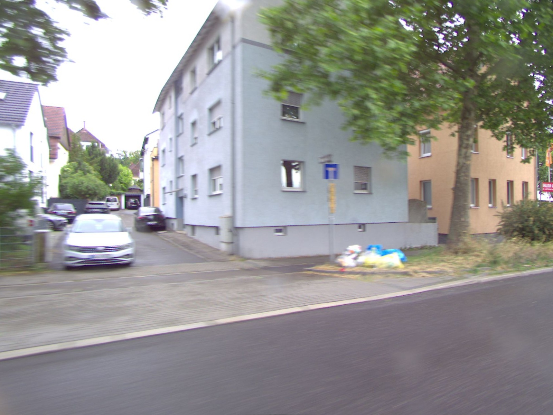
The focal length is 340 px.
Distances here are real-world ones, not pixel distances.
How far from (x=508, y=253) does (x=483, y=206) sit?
12176 millimetres

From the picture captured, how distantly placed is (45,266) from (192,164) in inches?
341

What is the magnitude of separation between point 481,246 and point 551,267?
6.21 feet

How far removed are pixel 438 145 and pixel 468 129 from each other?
32.7 ft

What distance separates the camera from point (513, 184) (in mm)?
21656

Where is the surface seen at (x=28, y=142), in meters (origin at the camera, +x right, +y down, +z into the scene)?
(-17.99, -4.51, 24.98)

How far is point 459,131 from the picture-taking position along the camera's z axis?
10314mm

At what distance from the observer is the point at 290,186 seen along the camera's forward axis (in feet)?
43.8

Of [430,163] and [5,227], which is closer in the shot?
[5,227]

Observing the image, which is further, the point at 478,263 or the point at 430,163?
the point at 430,163

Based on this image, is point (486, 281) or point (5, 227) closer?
point (486, 281)

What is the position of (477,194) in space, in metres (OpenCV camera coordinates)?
(11.68, -0.74, 19.61)

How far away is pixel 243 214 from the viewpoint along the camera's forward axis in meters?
12.1

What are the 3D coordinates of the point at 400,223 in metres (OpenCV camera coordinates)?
(6.03, 0.75, 16.42)

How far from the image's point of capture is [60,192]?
36.2 m

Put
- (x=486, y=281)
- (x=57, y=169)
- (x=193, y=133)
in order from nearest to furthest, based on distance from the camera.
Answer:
(x=486, y=281) → (x=193, y=133) → (x=57, y=169)

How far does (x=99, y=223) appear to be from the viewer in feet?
32.1

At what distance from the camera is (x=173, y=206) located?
68.2 ft

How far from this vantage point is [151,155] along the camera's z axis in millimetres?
33313

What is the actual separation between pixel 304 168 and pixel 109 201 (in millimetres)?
39484

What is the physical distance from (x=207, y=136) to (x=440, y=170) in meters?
13.2

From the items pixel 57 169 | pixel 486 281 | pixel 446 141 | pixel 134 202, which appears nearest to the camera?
pixel 486 281

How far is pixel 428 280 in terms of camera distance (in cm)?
713
